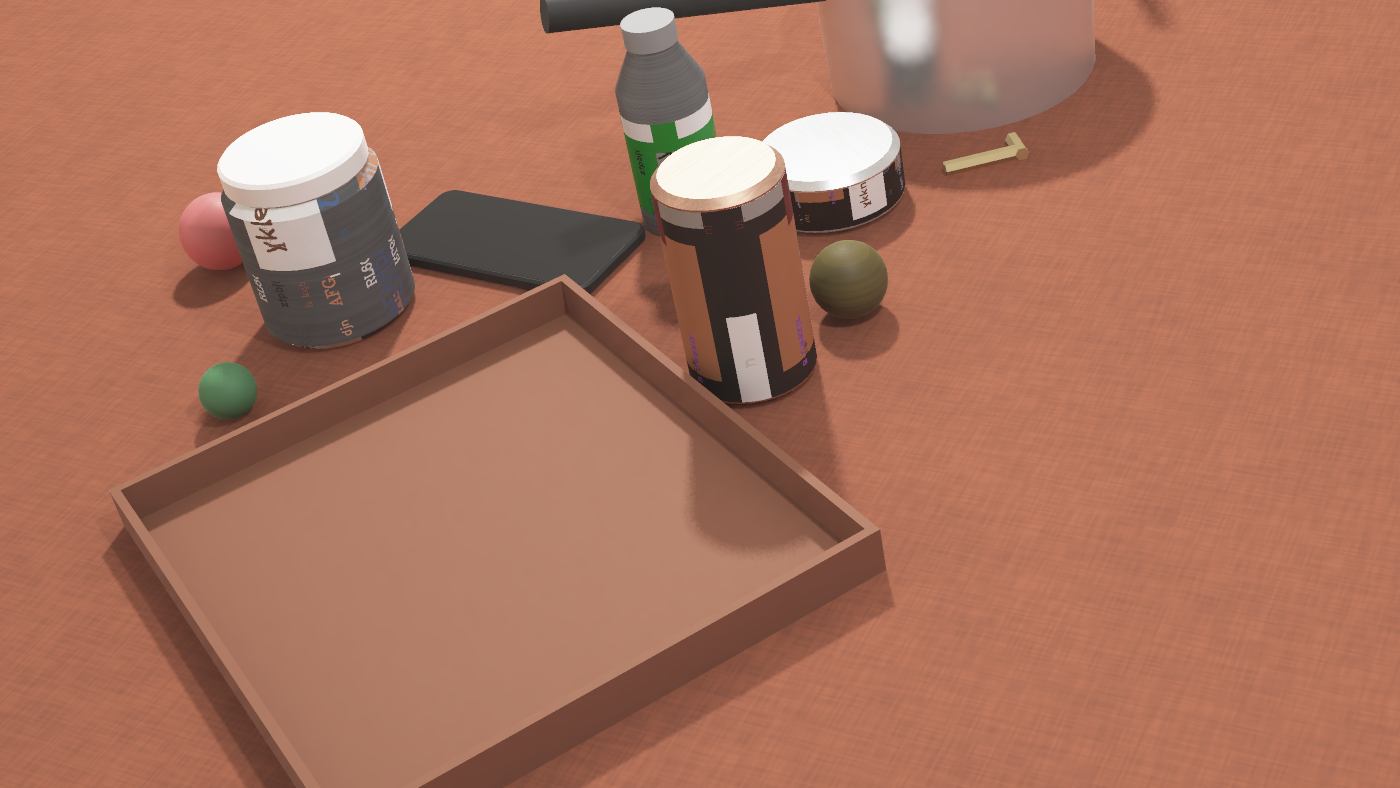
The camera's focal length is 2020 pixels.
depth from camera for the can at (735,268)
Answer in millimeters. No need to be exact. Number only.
964

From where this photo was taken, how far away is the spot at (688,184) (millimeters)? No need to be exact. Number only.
960

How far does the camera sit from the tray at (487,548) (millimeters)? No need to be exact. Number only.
955

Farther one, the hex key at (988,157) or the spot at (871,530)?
hex key at (988,157)

